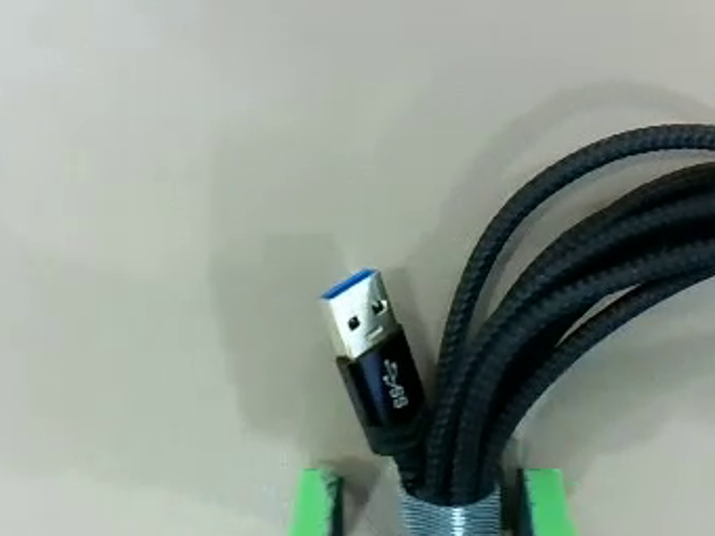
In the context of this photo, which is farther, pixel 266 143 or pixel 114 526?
pixel 114 526

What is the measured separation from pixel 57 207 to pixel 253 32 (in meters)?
0.05

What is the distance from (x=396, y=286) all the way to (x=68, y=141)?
72 mm

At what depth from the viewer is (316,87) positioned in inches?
5.43

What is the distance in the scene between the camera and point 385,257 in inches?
5.70

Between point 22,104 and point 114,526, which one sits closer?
point 22,104

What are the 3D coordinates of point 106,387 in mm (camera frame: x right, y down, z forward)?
(-54, 25, 154)

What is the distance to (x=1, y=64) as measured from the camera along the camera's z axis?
0.14 m

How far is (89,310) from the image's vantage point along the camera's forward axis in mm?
150

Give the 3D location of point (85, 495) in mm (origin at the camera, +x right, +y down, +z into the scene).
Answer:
(-63, 51, 160)

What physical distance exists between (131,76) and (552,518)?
0.369ft

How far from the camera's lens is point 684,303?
0.14 meters

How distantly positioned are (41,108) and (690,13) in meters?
0.13

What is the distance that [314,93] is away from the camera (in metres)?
0.14

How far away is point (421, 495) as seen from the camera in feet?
0.46

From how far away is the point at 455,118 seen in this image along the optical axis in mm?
138

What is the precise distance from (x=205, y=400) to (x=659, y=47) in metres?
0.12

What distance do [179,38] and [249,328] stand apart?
0.06m

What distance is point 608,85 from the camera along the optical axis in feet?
0.44

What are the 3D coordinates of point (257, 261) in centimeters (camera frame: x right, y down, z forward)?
(-1.9, -0.1, 14.6)
